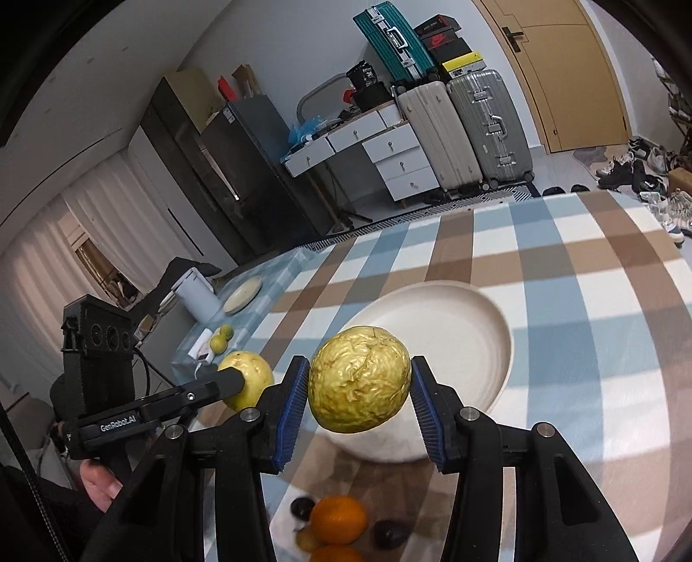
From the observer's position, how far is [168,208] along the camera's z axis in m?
2.937

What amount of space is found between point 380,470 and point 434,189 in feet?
6.508

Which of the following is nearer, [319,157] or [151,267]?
[319,157]

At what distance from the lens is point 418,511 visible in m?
0.162

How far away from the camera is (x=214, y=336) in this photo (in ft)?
2.580

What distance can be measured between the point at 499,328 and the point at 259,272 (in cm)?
121.2

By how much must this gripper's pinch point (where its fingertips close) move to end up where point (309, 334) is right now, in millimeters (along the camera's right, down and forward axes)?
(-83, 23, 313)

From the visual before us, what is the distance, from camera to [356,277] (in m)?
0.499

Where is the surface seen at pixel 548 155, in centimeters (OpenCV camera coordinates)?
(163.0, -122.8, 158.5)

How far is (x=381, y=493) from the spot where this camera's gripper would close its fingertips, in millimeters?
151

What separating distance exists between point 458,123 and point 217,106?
8.344 feet

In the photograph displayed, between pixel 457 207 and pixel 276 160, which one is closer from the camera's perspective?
pixel 457 207

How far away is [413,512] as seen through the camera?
0.535ft

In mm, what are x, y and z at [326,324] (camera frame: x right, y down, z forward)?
(-53, 42, 440)

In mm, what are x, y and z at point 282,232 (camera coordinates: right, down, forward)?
(-791, -693, 2638)

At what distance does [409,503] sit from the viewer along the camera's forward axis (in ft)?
0.563

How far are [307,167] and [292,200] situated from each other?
372mm

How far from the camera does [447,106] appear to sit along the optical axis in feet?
4.301

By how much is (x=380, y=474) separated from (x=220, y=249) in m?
3.664

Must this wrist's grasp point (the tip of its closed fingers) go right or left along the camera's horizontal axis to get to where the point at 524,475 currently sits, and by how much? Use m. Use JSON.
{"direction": "right", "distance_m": 0.050}

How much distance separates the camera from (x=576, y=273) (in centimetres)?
24.2

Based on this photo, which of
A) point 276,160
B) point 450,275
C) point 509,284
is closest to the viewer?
point 509,284

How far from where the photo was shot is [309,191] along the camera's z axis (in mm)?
2361

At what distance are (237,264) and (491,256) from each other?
3.555 metres

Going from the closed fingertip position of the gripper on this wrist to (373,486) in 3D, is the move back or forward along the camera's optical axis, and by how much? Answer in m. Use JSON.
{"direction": "forward", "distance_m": 0.070}

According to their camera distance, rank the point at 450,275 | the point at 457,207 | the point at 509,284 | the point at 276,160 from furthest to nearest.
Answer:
1. the point at 276,160
2. the point at 457,207
3. the point at 450,275
4. the point at 509,284

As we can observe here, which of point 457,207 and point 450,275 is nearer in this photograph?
point 450,275
